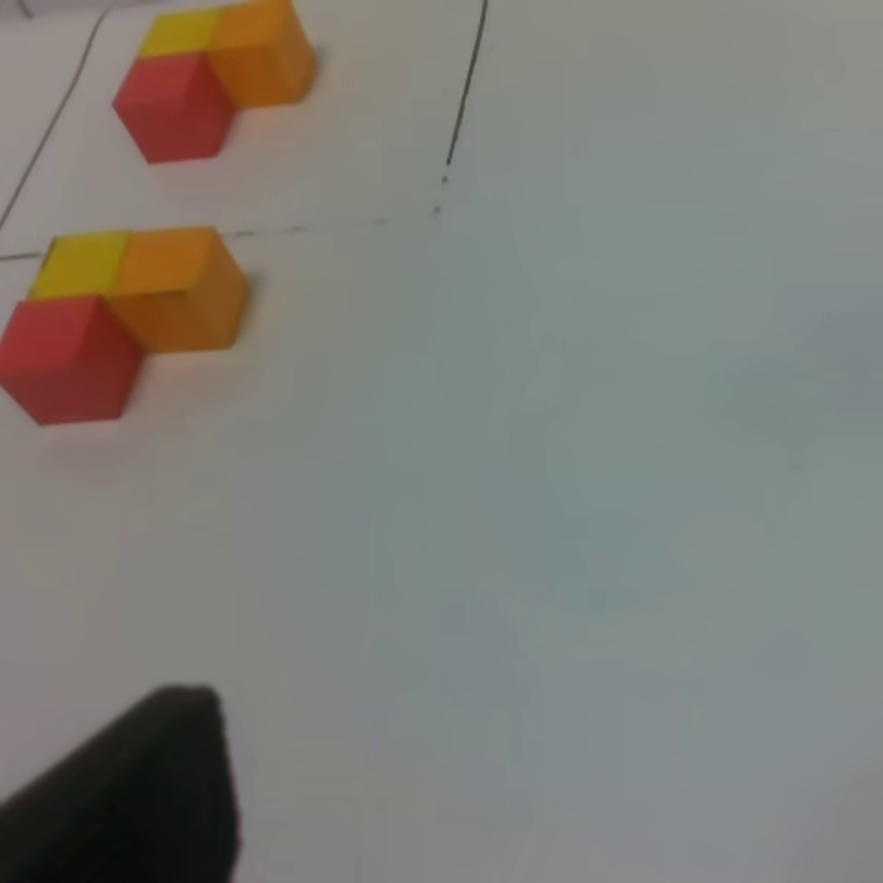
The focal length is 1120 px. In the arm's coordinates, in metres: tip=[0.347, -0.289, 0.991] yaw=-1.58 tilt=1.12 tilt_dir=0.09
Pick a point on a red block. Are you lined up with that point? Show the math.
Red block: pixel (70, 359)
Spot straight below the gripper: below the picture
Error right in the picture ≈ -0.248 m
Error up in the picture ≈ 0.281 m
Picture right, in the arm's axes = (cos(yaw), sin(yaw)) = (cos(-1.58), sin(-1.58)) = (-0.009, -1.000)
Picture up, in the arm's axes = (-sin(yaw), cos(yaw)) = (1.000, -0.009)
Move = error right · picture right + error up · picture up = -0.248 · (-0.009, -1.000) + 0.281 · (1.000, -0.009) = (0.283, 0.245) m
Goal = tip + move = (0.347, -0.289) + (0.283, 0.245) = (0.630, -0.044) m
Length of the move = √(0.283² + 0.245²) = 0.374 m
Lined up (within 0.02 m)? 0.374 ≥ 0.02, so no
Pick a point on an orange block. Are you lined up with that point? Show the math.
Orange block: pixel (181, 289)
Spot straight below the gripper: below the picture
Error right in the picture ≈ -0.205 m
Error up in the picture ≈ 0.311 m
Picture right, in the arm's axes = (cos(yaw), sin(yaw)) = (cos(-1.58), sin(-1.58)) = (-0.009, -1.000)
Picture up, in the arm's axes = (-sin(yaw), cos(yaw)) = (1.000, -0.009)
Move = error right · picture right + error up · picture up = -0.205 · (-0.009, -1.000) + 0.311 · (1.000, -0.009) = (0.313, 0.202) m
Goal = tip + move = (0.347, -0.289) + (0.313, 0.202) = (0.660, -0.087) m
Length of the move = √(0.313² + 0.202²) = 0.373 m
Lined up (within 0.02 m)? 0.373 ≥ 0.02, so no
